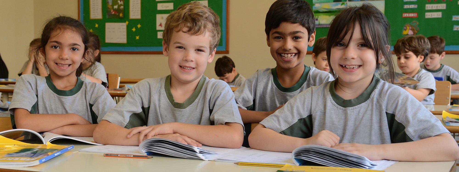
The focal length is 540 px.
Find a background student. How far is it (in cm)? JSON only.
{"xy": [60, 85], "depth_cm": 193.4}
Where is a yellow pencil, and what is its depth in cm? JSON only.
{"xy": [259, 164], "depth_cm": 124.9}
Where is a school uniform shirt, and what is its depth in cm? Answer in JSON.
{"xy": [356, 115], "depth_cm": 151.3}
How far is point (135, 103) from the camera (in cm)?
170.0
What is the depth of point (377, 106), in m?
1.499
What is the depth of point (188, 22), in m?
1.672
